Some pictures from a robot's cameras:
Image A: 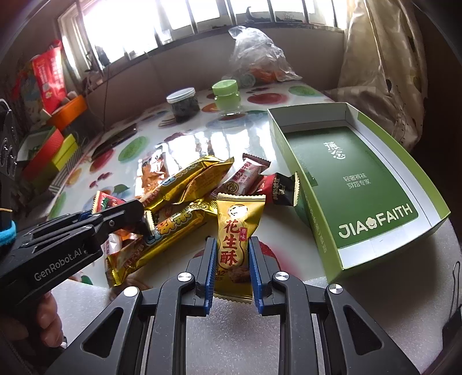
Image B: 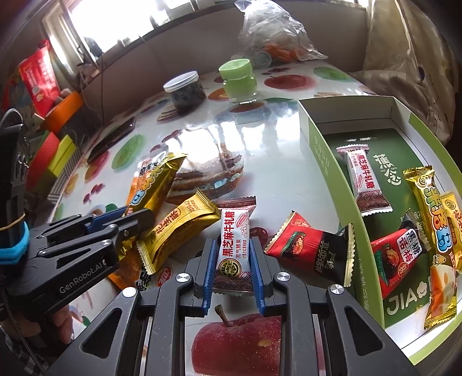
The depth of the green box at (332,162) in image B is 0.109 m.
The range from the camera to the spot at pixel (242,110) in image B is 0.241 m.
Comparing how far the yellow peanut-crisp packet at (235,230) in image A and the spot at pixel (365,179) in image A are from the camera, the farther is the spot at pixel (365,179) in image A.
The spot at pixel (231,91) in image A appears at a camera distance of 0.309 m.
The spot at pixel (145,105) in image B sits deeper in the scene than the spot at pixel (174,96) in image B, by 0.147 m.
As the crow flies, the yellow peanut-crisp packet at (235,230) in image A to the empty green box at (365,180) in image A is 0.160 m.
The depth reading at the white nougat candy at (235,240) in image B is 0.114 m.
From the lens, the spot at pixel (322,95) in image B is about 0.216 m away.
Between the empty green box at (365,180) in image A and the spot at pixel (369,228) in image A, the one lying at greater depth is the empty green box at (365,180) in image A.
